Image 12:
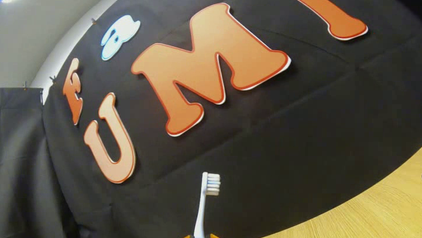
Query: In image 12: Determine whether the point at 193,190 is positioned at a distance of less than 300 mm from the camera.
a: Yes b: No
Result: b
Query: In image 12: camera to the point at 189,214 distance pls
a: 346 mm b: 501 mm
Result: b
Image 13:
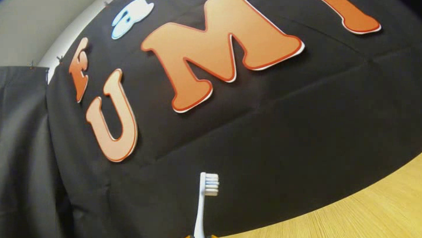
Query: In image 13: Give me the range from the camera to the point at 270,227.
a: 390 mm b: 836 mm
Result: a
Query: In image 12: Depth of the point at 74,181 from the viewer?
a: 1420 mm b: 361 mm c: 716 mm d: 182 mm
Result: c
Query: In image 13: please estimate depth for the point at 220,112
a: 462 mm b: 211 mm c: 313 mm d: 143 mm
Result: a
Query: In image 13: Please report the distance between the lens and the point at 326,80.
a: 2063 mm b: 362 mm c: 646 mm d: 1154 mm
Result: b
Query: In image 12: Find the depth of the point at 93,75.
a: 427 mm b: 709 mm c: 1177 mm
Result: b
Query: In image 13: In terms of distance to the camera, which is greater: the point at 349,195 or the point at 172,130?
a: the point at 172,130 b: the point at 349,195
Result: a
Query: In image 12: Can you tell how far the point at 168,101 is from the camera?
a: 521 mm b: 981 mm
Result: a
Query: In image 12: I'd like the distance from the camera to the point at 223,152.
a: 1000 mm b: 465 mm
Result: b
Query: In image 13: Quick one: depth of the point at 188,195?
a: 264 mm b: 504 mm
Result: b
